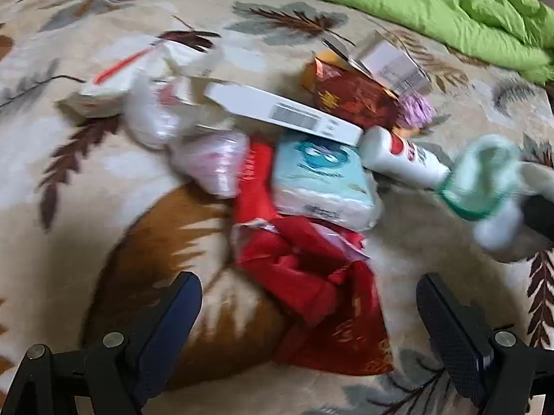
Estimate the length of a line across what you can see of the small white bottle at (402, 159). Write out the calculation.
Physical size ≈ 2.9 cm
Opposite edges: (393, 178), (411, 142)
Apparent size = √((411 − 393)² + (178 − 142)²) = 40 px
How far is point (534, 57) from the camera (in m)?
0.467
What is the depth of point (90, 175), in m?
0.152
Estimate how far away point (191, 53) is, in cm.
18.6
